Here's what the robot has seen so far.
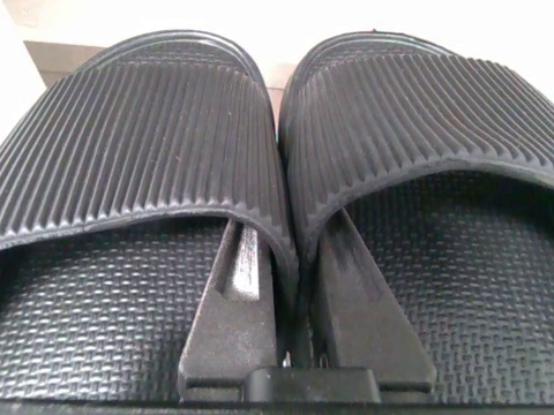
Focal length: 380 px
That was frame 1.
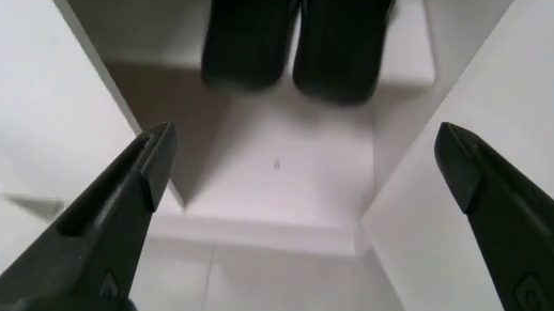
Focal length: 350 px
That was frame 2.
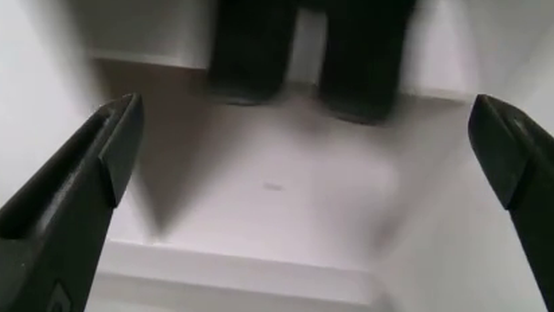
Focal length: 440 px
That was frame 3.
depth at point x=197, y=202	44.6 centimeters.
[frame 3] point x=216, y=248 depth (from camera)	43.0 centimeters.
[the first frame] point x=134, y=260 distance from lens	12.2 centimeters.
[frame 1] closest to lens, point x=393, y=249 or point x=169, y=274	Point x=169, y=274.
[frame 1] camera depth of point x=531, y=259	13.9 centimeters.
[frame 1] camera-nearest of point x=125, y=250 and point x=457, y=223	Point x=125, y=250.
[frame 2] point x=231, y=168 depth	43.6 centimeters.
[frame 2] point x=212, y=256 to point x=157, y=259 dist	6.3 centimeters.
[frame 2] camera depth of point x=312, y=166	43.8 centimeters.
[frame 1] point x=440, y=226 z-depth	14.6 centimeters.
